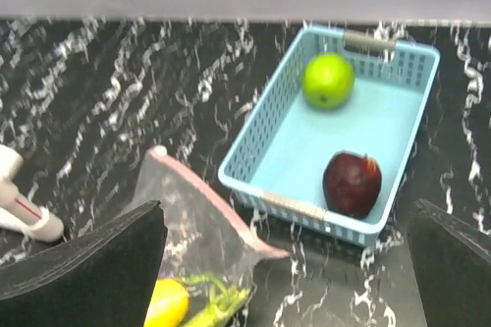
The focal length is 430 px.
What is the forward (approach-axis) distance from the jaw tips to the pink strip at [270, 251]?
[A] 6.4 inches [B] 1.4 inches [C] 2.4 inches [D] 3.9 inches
[A]

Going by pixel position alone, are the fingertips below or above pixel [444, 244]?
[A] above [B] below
[A]

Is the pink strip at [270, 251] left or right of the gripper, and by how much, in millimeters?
20 millimeters to the left

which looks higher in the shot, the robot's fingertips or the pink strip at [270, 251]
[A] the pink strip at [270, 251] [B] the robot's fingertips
[B]

